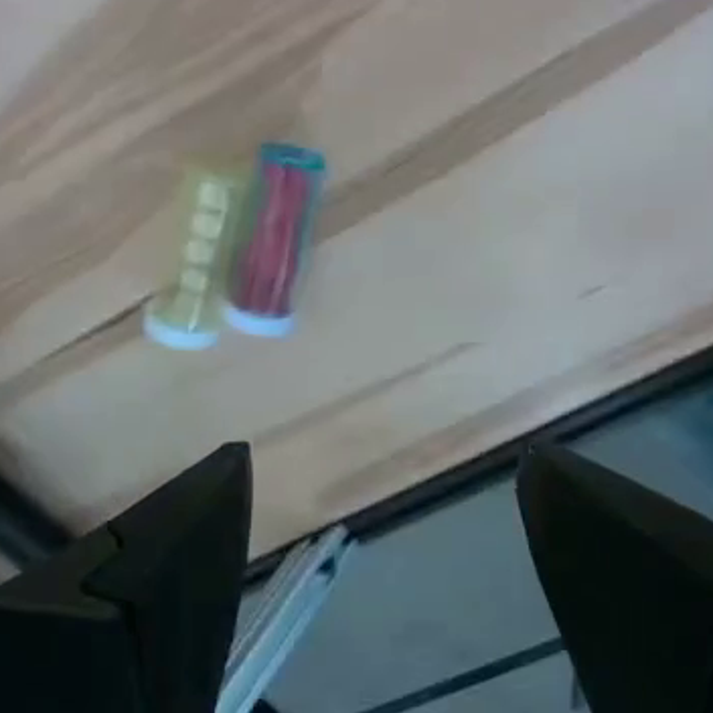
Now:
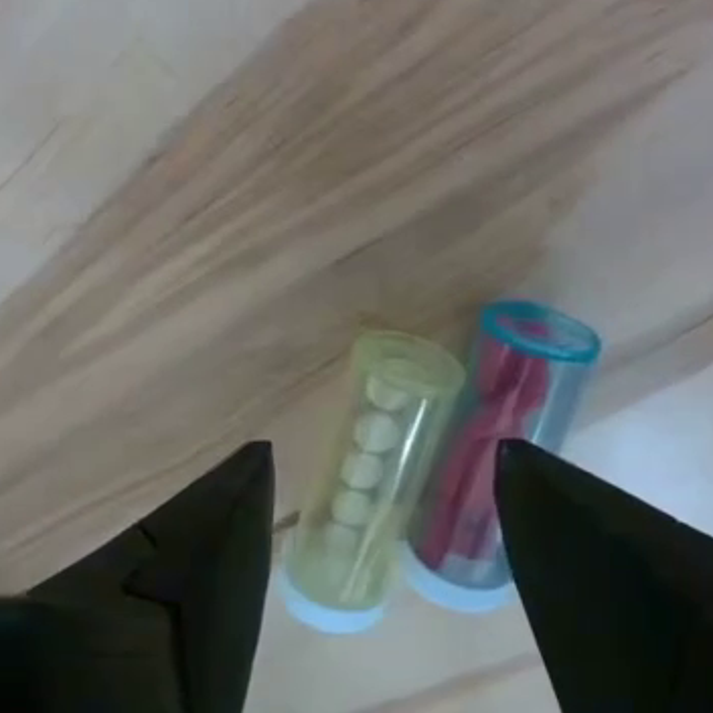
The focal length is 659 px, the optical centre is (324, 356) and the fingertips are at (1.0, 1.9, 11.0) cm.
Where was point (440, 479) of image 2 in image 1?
[245, 253]
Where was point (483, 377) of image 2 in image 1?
[266, 185]
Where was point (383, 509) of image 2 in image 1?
[211, 274]
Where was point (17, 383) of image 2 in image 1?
out of view
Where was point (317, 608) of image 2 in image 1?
[176, 334]
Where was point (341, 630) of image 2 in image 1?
[193, 347]
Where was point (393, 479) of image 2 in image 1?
[217, 255]
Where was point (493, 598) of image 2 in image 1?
[281, 325]
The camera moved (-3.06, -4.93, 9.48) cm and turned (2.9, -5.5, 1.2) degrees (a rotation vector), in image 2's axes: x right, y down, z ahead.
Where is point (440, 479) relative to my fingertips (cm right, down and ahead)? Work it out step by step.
Same point in image 1: (245, 253)
Lens distortion: small
Corrected for the turn = (245, 253) rotated by (-2.9, 5.5, -1.2) degrees = (307, 289)
Disparity in y = 289 - 479 = -190 px
Pixels from centre = 289 - 356 = -67 px
Depth = (focal length * move down - pixels from centre * move ahead) / disparity = (659 * (-4.93) - (-67) * 9.48) / (-190) = (-3248.87 - (-635.16)) / (-190) = -2613.71 / (-190) = 13.8 cm
Right of the camera = (x - centre x) * depth / focal length = (440 - 324) * 13.8 / 659 = 2.4 cm
Down from the camera = (y - centre y) * depth / focal length = (479 - 356) * 13.8 / 659 = 2.6 cm
From the fingertips = (right, down, depth) - fingertips = (2.4, 2.6, 13.8) - (1.0, 1.9, 11.0) = (1.4, 0.7, 2.8) cm
Would the fingertips close on that exact spot? no
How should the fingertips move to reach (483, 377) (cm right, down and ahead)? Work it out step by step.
Same point in image 1: (266, 185)
Lens distortion: small
Corrected for the turn = (266, 185) rotated by (-2.9, 5.5, -1.2) degrees = (327, 221)
Disparity in x = 327 - 483 = -156 px
Pixels from centre = 327 - 324 = 3 px
Depth = (focal length * move right - pixels from centre * move ahead) / disparity = (659 * (-3.06) - 3 * 9.48) / (-156) = (-2016.54 - 28.44) / (-156) = -2044.98 / (-156) = 13.1 cm
Right of the camera = (x - centre x) * depth / focal length = (483 - 324) * 13.1 / 659 = 3.2 cm
Down from the camera = (y - centre y) * depth / focal length = (377 - 356) * 13.1 / 659 = 0.4 cm
From the fingertips = (right, down, depth) - fingertips = (3.2, 0.4, 13.1) - (1.0, 1.9, 11.0) = (2.2, -1.5, 2.1) cm
Would the fingertips close on that exact spot? no
